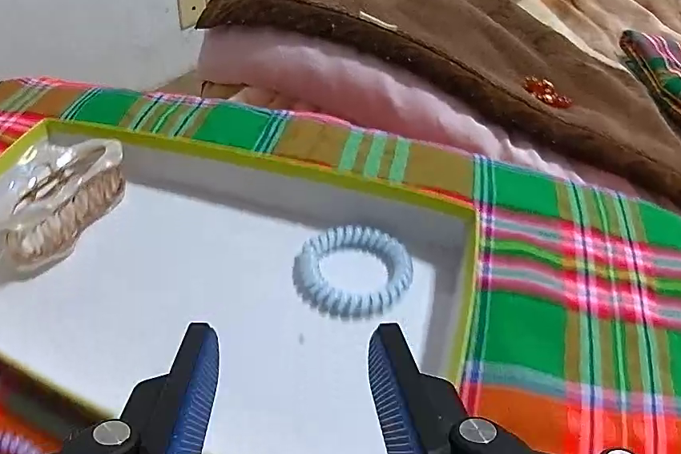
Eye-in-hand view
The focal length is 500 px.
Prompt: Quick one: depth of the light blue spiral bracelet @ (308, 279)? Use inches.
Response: 9.0in.

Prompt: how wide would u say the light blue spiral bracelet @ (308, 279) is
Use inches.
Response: 2.3in.

